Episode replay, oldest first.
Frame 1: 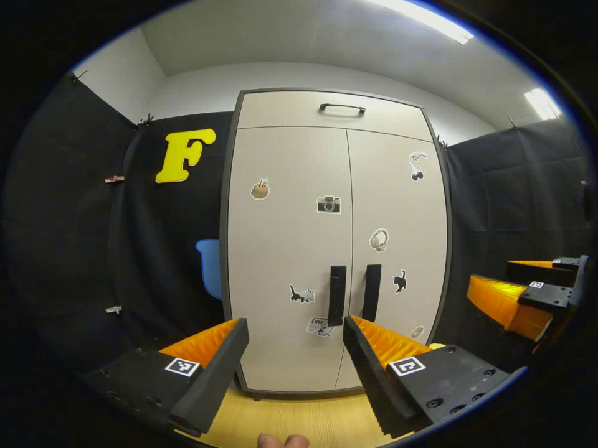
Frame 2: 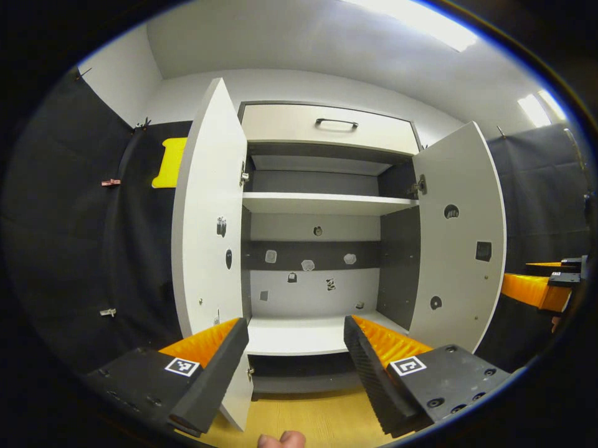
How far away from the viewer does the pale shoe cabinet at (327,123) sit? 47.1 cm
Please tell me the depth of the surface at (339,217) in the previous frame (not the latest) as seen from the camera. 39.1 cm
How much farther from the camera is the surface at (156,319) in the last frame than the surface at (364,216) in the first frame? 28.5 cm
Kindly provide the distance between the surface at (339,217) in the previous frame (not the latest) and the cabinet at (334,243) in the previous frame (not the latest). 5.7 cm
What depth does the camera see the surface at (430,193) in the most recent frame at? 42.2 cm
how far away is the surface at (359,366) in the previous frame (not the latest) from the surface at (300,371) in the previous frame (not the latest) 42.8 cm
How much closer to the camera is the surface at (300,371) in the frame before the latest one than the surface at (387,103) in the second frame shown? 74.1 cm
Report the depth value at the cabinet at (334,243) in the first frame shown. 38.7 cm
